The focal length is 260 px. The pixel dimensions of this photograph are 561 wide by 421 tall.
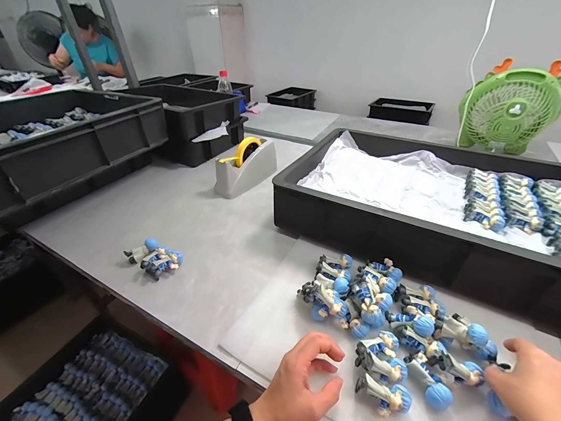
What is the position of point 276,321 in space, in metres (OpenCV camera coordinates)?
(-0.007, 0.175, 0.412)

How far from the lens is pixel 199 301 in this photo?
45.5cm

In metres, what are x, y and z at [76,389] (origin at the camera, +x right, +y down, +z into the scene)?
(-0.669, 0.587, 0.852)

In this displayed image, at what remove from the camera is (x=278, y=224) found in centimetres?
59.2

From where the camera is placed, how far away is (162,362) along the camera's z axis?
898 mm

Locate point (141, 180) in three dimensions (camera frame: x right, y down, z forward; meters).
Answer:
(-0.433, -0.094, 0.807)

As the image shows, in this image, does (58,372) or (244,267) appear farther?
(58,372)

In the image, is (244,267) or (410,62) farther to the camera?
(410,62)

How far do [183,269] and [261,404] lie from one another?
291 millimetres

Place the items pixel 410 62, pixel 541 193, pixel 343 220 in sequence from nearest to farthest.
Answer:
pixel 343 220 < pixel 541 193 < pixel 410 62

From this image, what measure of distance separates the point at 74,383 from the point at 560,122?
3.034 meters

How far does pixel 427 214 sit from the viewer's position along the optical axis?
536 millimetres

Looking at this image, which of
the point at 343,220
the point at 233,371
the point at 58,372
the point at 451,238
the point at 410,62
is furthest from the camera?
the point at 410,62

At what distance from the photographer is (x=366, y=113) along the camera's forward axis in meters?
2.096

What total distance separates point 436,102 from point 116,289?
2.331 m

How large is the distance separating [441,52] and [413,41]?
240mm

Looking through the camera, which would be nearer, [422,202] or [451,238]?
[451,238]

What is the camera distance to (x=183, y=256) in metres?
0.528

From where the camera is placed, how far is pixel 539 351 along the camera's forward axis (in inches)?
10.79

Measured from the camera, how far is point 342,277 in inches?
17.62

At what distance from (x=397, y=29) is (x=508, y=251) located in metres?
2.307

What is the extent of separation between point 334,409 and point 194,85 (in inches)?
72.87

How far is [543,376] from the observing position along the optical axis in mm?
253
